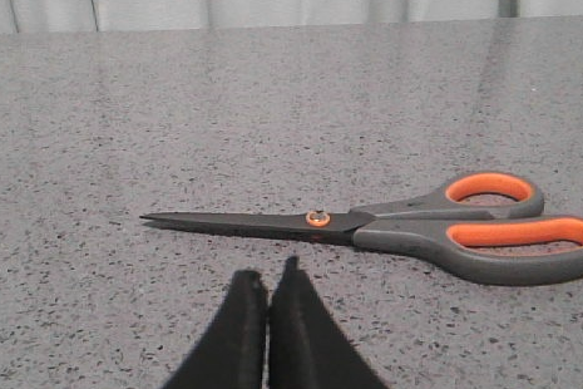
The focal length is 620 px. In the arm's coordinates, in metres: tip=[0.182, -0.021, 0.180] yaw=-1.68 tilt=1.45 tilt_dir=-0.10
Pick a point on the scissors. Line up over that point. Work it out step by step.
Scissors: at (409, 229)
Going straight down, the gripper lands: below the image
Offset right in the image ≈ 0.060 m
Offset up in the image ≈ 0.127 m
Image right, in the arm's axes = (cos(yaw), sin(yaw)) = (cos(-1.68), sin(-1.68)) = (-0.109, -0.994)
Image up, in the arm's axes = (-sin(yaw), cos(yaw)) = (0.994, -0.109)
Move = offset right × image right + offset up × image up = 0.060 × (-0.109, -0.994) + 0.127 × (0.994, -0.109) = (0.120, -0.073) m
Goal = tip + move = (0.182, -0.021) + (0.120, -0.073) = (0.302, -0.094) m
Length of the move = √(0.120² + (-0.073)²) = 0.140 m
Lined up before the move (within 0.02 m)? 0.140 ≥ 0.02, so no
